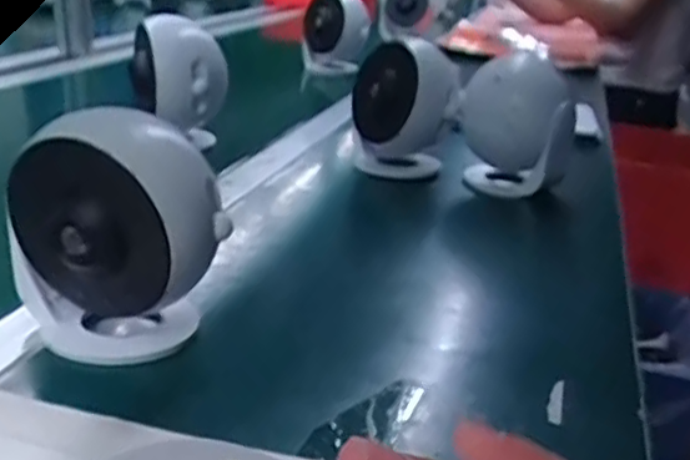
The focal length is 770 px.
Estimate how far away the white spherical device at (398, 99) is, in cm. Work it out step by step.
Edge pixels: (407, 37), (407, 180)
Real span ≈ 14.7 cm
Span in the image = 180 - 37 = 143 px
Distance = focal length × real span / span in the image = 770 × 14.7 / 143 = 79.2 cm
